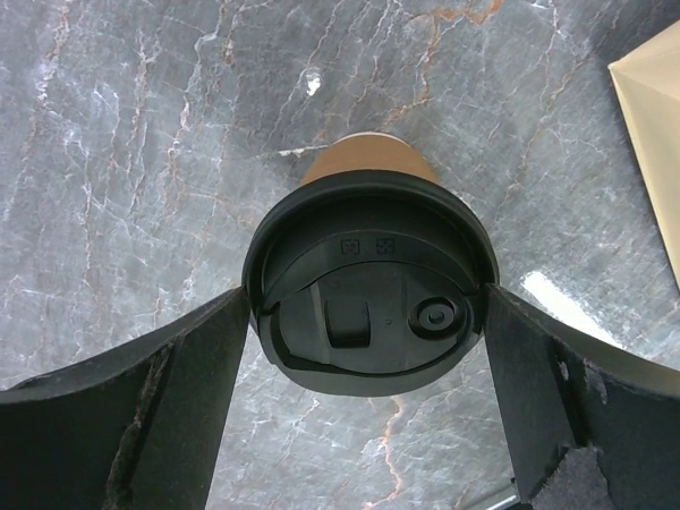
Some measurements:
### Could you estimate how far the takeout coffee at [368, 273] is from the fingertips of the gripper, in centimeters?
about 1.9 cm

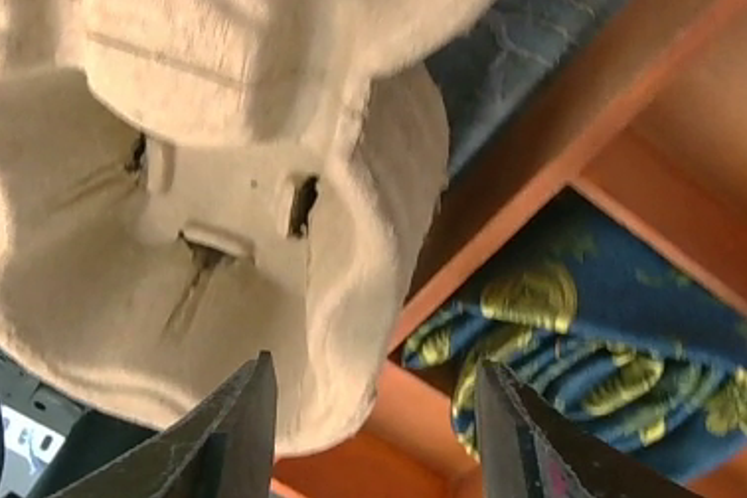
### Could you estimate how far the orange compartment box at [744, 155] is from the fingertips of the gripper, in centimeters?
about 13.6 cm

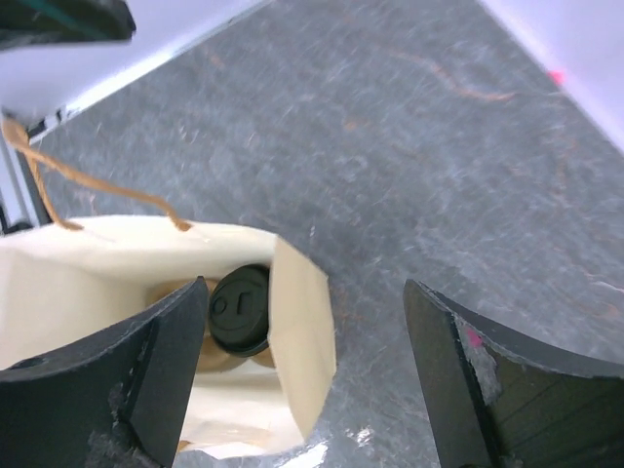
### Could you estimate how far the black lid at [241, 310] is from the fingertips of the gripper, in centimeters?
about 21.9 cm

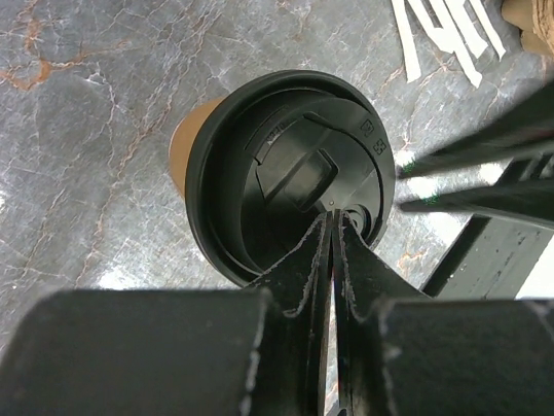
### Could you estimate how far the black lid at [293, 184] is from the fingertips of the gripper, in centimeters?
about 2.1 cm

